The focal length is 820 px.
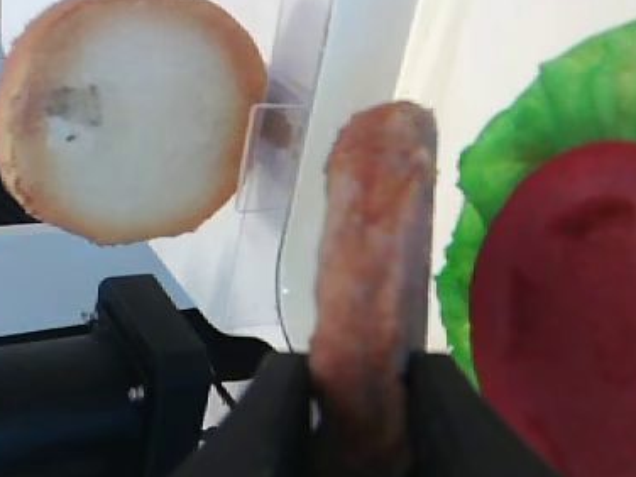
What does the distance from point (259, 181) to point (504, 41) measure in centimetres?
12.0

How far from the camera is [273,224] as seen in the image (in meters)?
0.313

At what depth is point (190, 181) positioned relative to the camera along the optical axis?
304mm

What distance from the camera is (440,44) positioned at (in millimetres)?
240

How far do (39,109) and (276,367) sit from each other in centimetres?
18.7

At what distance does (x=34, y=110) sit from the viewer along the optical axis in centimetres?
26.9

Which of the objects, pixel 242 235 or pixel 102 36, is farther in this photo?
pixel 242 235

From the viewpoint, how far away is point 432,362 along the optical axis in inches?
4.42

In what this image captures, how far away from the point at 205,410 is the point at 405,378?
0.358 m

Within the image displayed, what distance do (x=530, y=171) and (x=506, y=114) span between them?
0.015 m

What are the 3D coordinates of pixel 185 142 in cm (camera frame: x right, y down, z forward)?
(-4.7, -3.4, 29.6)

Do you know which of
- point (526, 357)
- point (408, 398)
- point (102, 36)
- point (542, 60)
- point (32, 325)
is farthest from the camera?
point (32, 325)

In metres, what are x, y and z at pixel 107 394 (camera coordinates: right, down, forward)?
(-0.110, 0.082, 0.440)

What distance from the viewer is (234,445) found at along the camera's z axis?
9.0 centimetres

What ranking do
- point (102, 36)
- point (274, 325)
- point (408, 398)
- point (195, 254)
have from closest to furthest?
point (408, 398)
point (102, 36)
point (274, 325)
point (195, 254)

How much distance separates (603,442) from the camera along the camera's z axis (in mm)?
164

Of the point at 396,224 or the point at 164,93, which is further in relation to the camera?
the point at 164,93

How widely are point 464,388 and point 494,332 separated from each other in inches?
3.38

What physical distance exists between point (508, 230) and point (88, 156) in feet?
0.522

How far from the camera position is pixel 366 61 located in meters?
0.253

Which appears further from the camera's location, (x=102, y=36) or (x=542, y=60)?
(x=102, y=36)

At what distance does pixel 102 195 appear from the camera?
290 mm

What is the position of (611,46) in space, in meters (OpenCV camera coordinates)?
(0.059, -0.039, 0.164)
